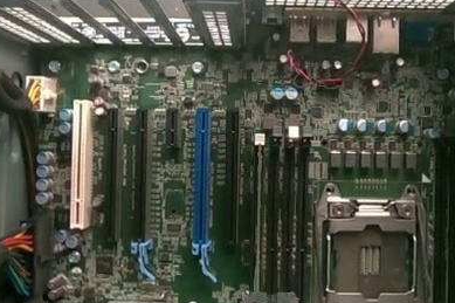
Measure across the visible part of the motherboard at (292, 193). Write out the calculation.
Physical span ≈ 26.8 cm
Endpoints: (55, 216), (439, 179)
Apparent span = √((439 − 55)² + (216 − 179)²) = 386 px
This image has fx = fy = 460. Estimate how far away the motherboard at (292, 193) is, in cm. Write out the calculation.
Depth = focal length × physical span / apparent span = 460 × 26.8 / 386 = 31.9 cm
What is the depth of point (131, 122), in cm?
32.3
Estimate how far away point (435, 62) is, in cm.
32.3
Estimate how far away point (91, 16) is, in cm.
24.9
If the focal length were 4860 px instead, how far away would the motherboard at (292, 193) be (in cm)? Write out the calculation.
Depth = focal length × physical span / apparent span = 4860 × 26.8 / 386 = 337.4 cm
